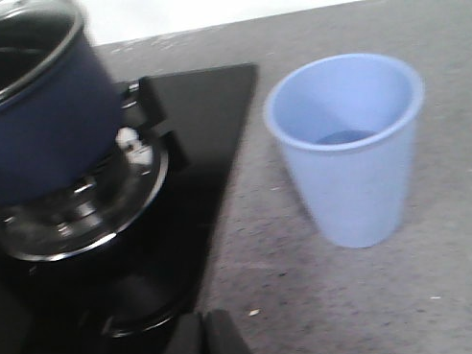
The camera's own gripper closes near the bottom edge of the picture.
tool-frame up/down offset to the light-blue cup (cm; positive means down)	-2.7
